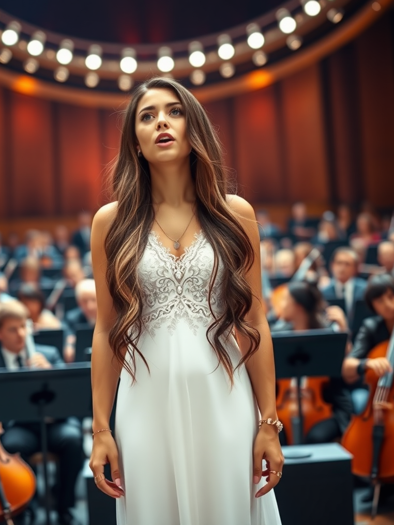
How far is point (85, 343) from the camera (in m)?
3.88
